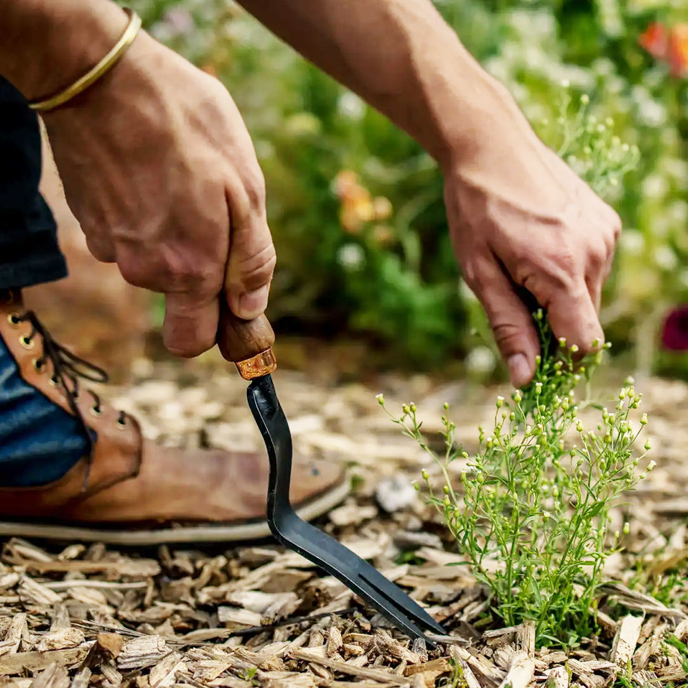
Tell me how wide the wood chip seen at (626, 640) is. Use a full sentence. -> To grasp the wood chip seen at (626, 640), the gripper must open about 11 mm.
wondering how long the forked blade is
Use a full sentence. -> The span of the forked blade along its longest direction is 145 mm.
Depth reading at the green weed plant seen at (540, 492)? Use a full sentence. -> The green weed plant seen at (540, 492) lies at roughly 529 mm from the camera.
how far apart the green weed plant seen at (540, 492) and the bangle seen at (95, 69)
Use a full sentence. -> A straight line from the green weed plant seen at (540, 492) to the bangle seen at (95, 69) would be 260 mm long.
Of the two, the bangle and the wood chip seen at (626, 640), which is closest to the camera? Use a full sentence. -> In the comparison between the bangle and the wood chip seen at (626, 640), the closer to the camera is the bangle.
